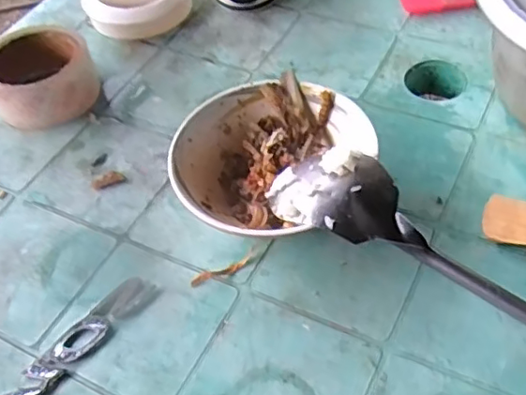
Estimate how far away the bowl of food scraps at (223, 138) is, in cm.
44.9
